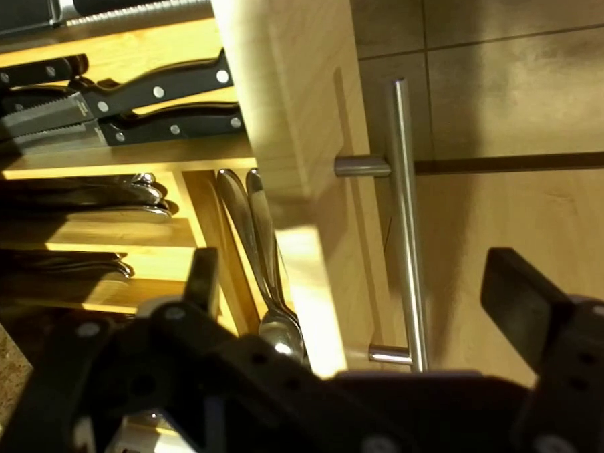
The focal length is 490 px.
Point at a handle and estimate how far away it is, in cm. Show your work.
Pixel: (176, 81)
Edges: (153, 71), (161, 102)
Span in pixels = sqrt((161 - 153)^2 + (102 - 71)^2) = 32 px
Physical span ≈ 1.7 cm
Depth = focal length * physical span / span in pixels = 490 * 1.7 / 32 = 26.0 cm
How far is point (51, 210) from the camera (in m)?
0.374
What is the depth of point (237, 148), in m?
0.265
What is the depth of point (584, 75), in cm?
81.6
